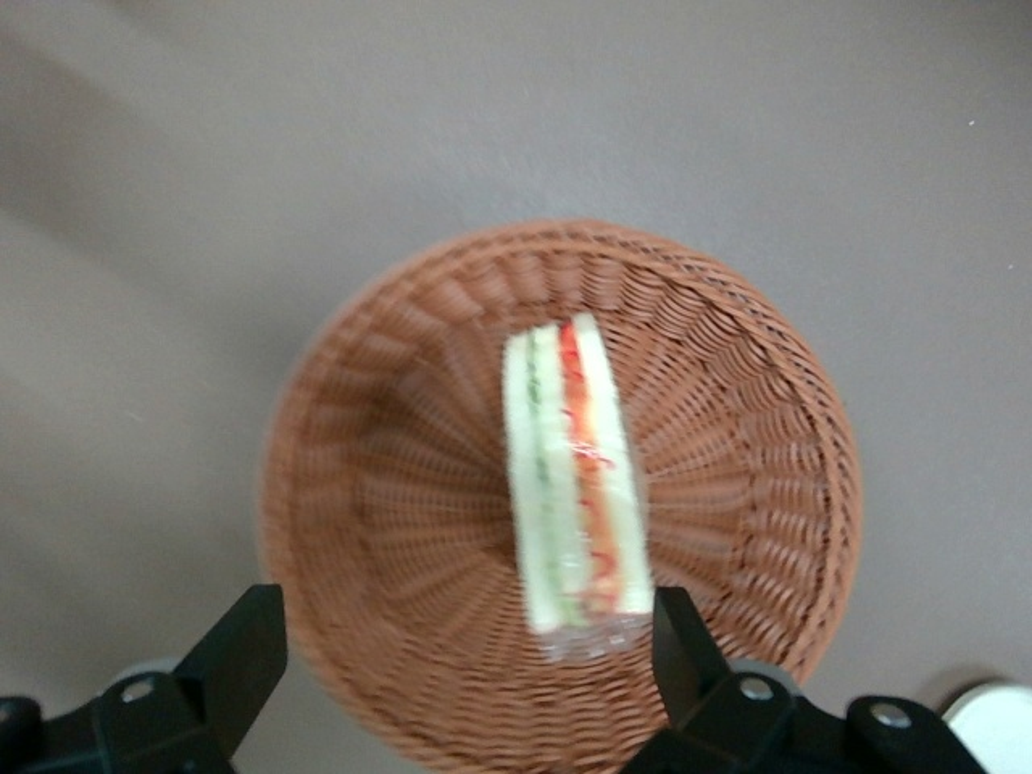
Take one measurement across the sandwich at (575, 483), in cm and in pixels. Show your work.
Physical span ≈ 5.3 cm
Edges: (510, 494), (636, 474)
Apparent span = √((636 - 510)² + (494 - 474)²) = 128 px
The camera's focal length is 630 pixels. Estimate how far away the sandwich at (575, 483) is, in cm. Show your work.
Distance from the camera = focal length × physical span / apparent span = 630 × 5.3 / 128 = 26.1 cm
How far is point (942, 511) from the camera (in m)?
0.356
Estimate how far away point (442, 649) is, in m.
0.356
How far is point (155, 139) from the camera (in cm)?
33.8
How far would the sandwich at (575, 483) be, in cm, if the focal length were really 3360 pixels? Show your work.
Distance from the camera = focal length × physical span / apparent span = 3360 × 5.3 / 128 = 139.1 cm
